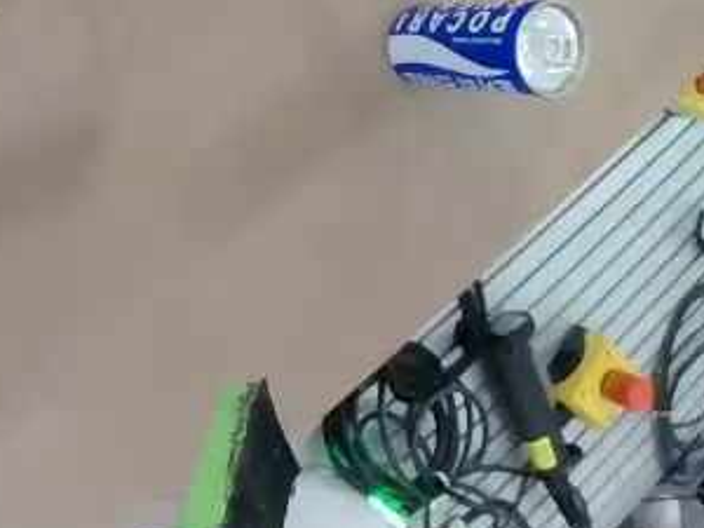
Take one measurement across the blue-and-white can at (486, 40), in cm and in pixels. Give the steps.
Real size: about 4.9 cm
Endpoints: (486, 3), (486, 90)
Apparent size = 90 - 3 = 87 px
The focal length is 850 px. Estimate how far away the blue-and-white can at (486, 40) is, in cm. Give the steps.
Depth = focal length * real size / apparent size = 850 * 4.9 / 87 = 47.9 cm
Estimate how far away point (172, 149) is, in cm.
46.8
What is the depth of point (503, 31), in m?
0.448
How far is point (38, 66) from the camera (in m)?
0.414
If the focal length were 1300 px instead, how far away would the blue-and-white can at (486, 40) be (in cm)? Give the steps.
Depth = focal length * real size / apparent size = 1300 * 4.9 / 87 = 73.2 cm
